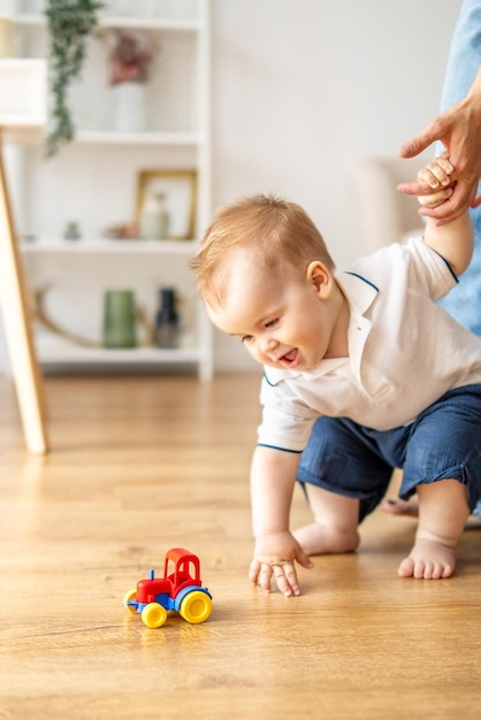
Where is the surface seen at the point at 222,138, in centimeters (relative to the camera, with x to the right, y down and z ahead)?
(-6, -78, 353)

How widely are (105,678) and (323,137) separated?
296 centimetres

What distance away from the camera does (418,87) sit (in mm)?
3584

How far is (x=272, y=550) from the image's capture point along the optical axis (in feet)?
3.63

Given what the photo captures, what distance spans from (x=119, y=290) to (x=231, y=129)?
2.39 ft

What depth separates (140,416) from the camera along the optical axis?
2387 millimetres

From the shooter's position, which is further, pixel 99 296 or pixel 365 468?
pixel 99 296

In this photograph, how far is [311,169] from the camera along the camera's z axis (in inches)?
140

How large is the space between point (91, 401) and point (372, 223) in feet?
3.26

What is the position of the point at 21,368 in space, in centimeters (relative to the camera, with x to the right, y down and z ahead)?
(-41, 2, 186)

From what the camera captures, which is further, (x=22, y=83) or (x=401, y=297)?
(x=22, y=83)

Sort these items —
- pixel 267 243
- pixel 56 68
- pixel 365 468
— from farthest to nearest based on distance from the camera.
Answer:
pixel 56 68 → pixel 365 468 → pixel 267 243

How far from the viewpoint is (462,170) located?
1.10 m

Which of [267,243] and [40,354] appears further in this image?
[40,354]

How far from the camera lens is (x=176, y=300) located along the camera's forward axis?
3.36m

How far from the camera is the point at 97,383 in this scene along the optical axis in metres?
3.11

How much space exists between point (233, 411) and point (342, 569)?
1.35m

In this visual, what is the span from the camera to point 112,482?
1.65 m

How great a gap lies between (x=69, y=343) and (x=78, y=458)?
1.54m

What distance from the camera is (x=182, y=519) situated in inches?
55.2

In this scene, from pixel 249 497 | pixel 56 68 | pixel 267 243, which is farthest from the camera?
pixel 56 68

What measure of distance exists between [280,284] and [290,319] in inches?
1.5

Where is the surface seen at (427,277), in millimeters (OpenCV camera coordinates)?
(219, -96, 1169)
